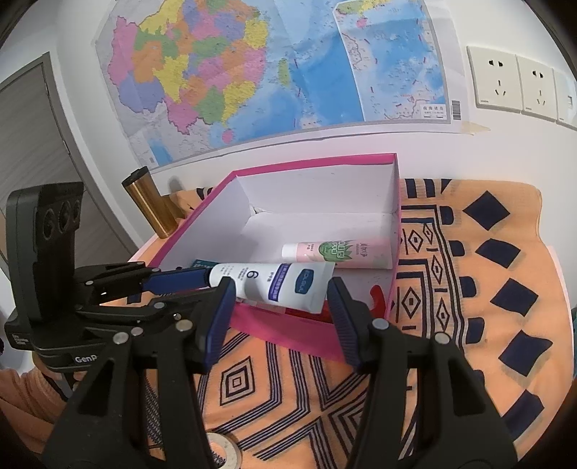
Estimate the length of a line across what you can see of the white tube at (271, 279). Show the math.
Physical span ≈ 2.7 cm
Edges: (271, 263), (272, 305)
Span in pixels = sqrt((272 - 271)^2 + (305 - 263)^2) = 42 px
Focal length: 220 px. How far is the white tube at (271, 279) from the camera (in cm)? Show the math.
Distance = focal length * physical span / span in pixels = 220 * 2.7 / 42 = 14.1 cm
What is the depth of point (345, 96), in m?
0.271
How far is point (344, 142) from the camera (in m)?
0.321
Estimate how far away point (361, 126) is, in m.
0.290
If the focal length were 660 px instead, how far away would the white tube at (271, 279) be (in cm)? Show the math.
Distance = focal length * physical span / span in pixels = 660 * 2.7 / 42 = 42.4 cm
